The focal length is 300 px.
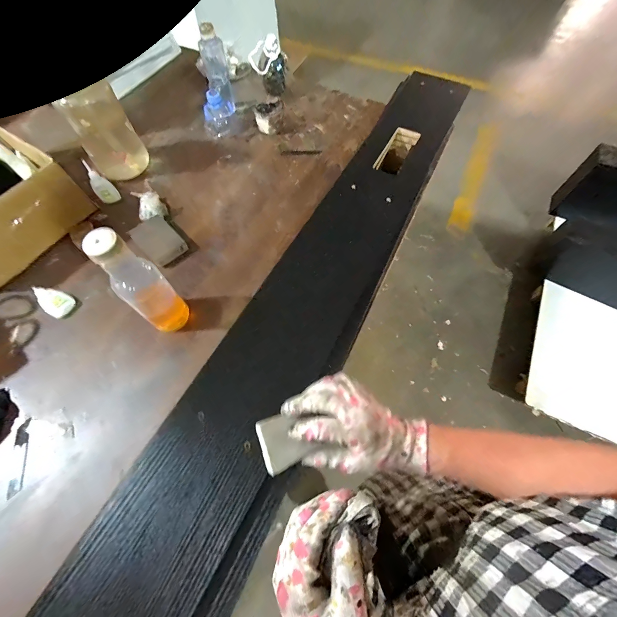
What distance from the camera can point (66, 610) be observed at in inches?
11.50

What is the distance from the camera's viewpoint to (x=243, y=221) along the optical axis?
0.63m

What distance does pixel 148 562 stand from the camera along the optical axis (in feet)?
1.00

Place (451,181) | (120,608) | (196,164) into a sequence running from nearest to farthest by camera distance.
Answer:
(120,608)
(196,164)
(451,181)

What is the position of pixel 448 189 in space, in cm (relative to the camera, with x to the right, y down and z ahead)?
(73.6, -62.9, 158.0)

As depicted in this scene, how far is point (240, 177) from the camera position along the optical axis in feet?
2.22

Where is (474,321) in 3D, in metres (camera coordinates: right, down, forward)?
(0.769, 0.059, 1.394)

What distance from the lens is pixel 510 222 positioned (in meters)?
1.58

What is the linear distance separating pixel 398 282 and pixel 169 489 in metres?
1.32

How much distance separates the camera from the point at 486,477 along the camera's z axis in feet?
1.01

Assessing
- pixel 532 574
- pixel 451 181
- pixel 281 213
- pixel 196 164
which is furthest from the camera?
pixel 451 181

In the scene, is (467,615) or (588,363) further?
(588,363)

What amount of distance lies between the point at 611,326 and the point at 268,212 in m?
1.50

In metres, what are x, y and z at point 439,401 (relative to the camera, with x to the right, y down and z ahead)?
(0.538, 0.383, 1.233)

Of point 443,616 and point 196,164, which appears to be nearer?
point 443,616

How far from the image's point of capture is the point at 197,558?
0.31m

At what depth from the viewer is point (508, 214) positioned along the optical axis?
1.60 meters

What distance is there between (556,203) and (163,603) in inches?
73.89

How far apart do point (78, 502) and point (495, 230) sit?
6.038 ft

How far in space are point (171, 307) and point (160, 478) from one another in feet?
0.82

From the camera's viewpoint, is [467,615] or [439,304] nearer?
[467,615]

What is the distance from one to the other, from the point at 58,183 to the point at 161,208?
0.18m

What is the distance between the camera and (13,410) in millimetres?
456
